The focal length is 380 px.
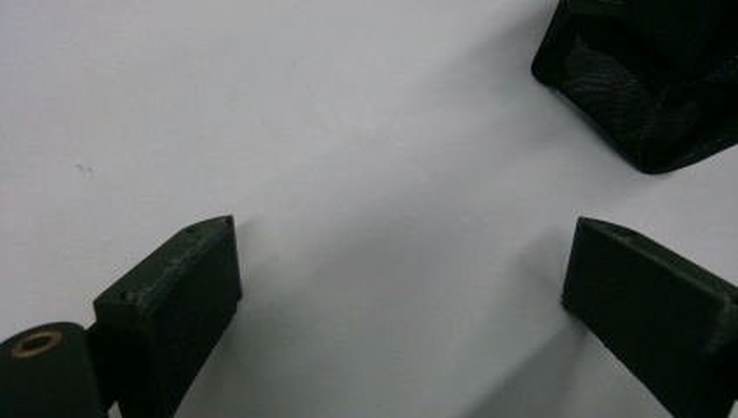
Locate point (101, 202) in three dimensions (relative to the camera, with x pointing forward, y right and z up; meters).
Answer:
(0.103, -0.074, 0.002)

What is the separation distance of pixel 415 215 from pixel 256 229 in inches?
1.80

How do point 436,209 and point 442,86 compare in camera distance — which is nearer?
point 436,209

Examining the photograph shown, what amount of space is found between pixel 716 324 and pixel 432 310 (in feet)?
0.19

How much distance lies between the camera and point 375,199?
0.375 ft

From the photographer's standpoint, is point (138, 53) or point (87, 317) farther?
point (138, 53)

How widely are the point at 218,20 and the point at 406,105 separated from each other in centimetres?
8.5

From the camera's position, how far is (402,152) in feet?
0.39

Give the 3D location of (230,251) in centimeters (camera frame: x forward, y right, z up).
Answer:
(8.5, -3.1, -1.0)

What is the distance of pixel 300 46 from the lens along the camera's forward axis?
0.14m

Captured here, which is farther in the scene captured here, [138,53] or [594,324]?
[138,53]

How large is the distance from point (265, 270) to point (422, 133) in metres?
0.07

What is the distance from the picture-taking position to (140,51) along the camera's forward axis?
0.458ft

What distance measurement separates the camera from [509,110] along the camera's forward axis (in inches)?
5.14

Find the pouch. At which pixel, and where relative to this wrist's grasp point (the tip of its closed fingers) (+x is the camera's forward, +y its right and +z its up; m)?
(644, 79), offset (-0.011, 0.066, 0.043)

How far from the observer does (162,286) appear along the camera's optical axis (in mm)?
61

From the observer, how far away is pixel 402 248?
10.9 cm

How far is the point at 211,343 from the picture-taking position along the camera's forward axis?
7.6 centimetres
